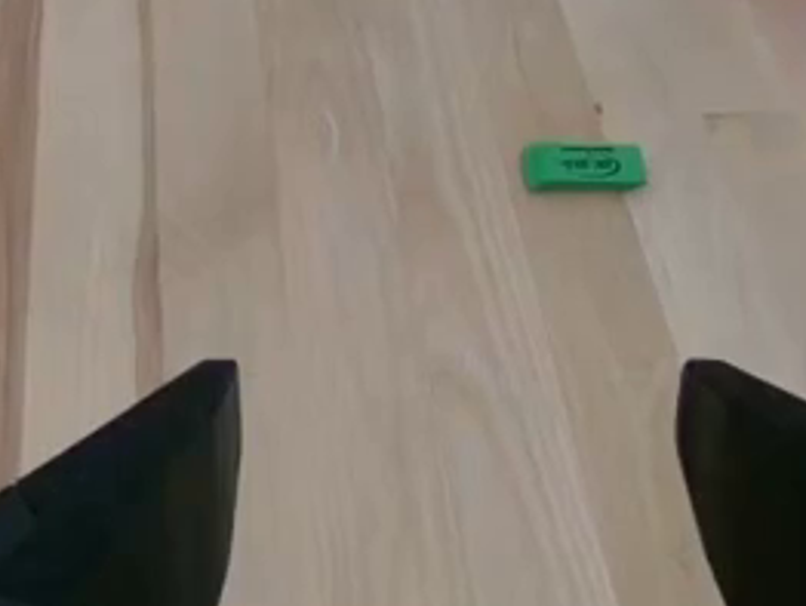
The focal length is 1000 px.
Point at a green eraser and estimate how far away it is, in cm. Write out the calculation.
Position in the image: (564, 164)
Edges: (524, 166), (644, 166)
Size in the image = 644 − 524 = 120 px
Physical size ≈ 4.9 cm
Depth = focal length × physical size / size in the image = 1000 × 4.9 / 120 = 40.8 cm
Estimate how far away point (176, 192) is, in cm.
38.9
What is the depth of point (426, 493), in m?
0.330
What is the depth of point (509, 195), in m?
0.400
